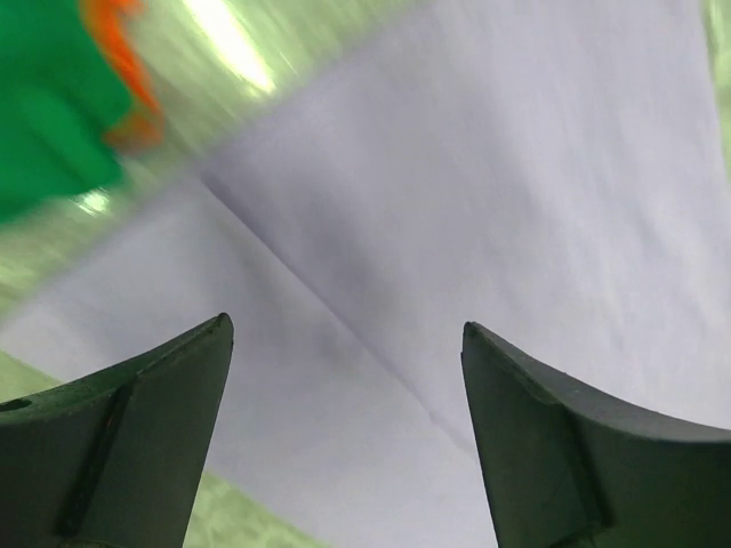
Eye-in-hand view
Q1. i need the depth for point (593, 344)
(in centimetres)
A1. ~31.3 centimetres

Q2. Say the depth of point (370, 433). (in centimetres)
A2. ~27.7 centimetres

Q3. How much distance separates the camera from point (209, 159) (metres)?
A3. ~0.193 metres

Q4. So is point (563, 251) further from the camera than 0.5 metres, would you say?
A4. no

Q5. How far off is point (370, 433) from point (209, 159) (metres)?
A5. ~0.185 metres

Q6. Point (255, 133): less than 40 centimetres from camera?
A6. yes

